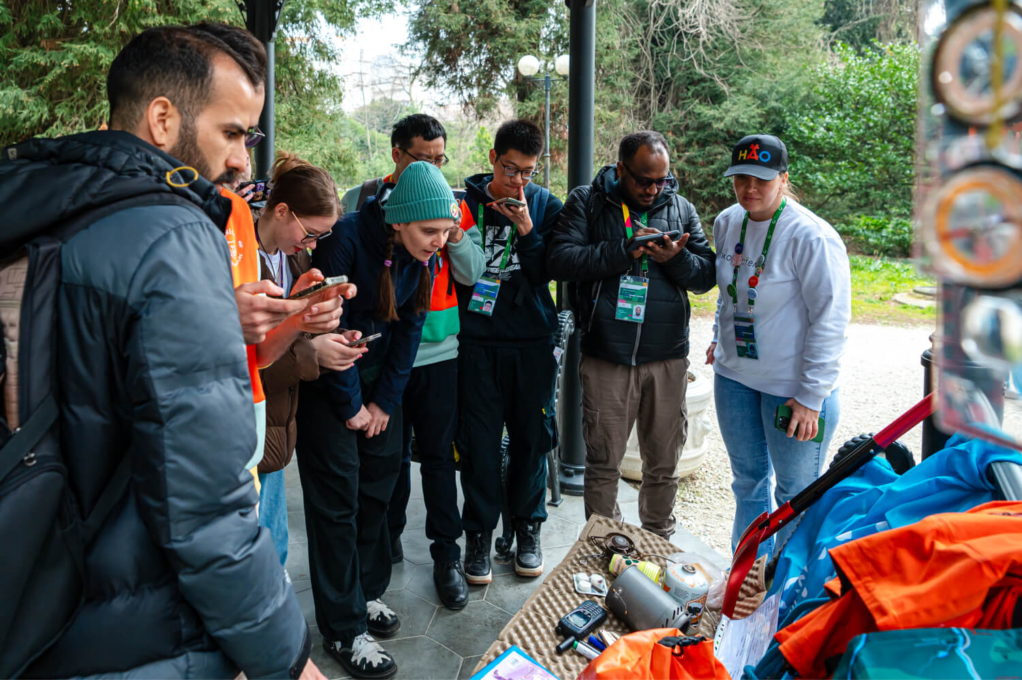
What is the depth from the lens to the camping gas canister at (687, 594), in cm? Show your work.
Edges: (691, 565), (691, 628)
Physical size across the view ≈ 17.6 cm
Apparent size = 628 − 565 = 63 px
Focal length ≈ 710 px
Distance = focal length × physical size / apparent size = 710 × 17.6 / 63 = 198.3 cm
